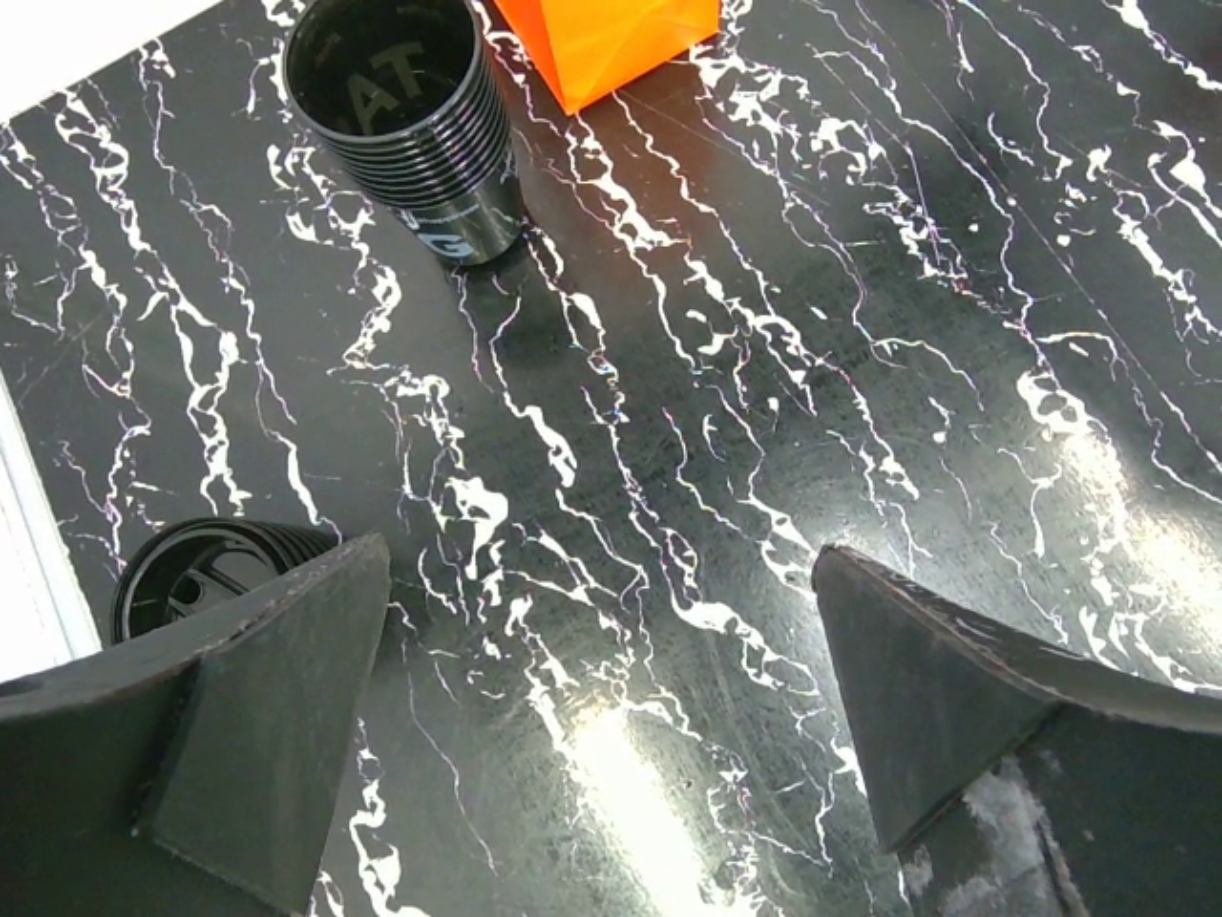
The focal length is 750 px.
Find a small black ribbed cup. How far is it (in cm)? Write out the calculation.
Pixel: (388, 77)
Edge pixels: (335, 153), (500, 98)
Size in the image = sqrt((500 - 335)**2 + (153 - 98)**2) = 174 px
Actual size ~ 8.1 cm
Distance = focal length * actual size / size in the image = 750 * 8.1 / 174 = 34.9 cm
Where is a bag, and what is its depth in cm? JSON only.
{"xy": [592, 46], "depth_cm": 42.5}
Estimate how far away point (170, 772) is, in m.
0.075
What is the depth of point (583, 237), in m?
0.449
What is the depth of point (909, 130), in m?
0.441
